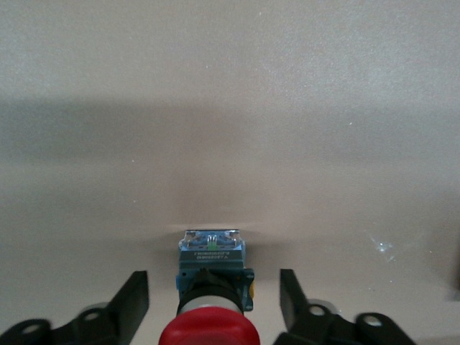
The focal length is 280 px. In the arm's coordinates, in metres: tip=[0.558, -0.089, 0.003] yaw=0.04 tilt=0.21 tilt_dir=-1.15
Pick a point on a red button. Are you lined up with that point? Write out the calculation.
Red button: at (210, 332)
Going straight down, the gripper lands at: (214, 267)
Error right in the image ~ -0.002 m
Error up in the image ~ 0.027 m (as if seen from straight overhead; perspective puts the point's pixel below the landing spot)
Image right, in the arm's axes = (cos(yaw), sin(yaw)) = (cos(0.04), sin(0.04)) = (0.999, 0.040)
Image up, in the arm's axes = (-sin(yaw), cos(yaw)) = (-0.040, 0.999)
Move = error right * image right + error up * image up = -0.002 * (0.999, 0.040) + 0.027 * (-0.040, 0.999) = (-0.003, 0.027) m
Goal = tip + move = (0.558, -0.089) + (-0.003, 0.027) = (0.555, -0.062) m
Length of the move = sqrt((-0.003)**2 + 0.027**2) = 0.027 m
Lined up (within 0.02 m)? 0.027 >= 0.02, so no
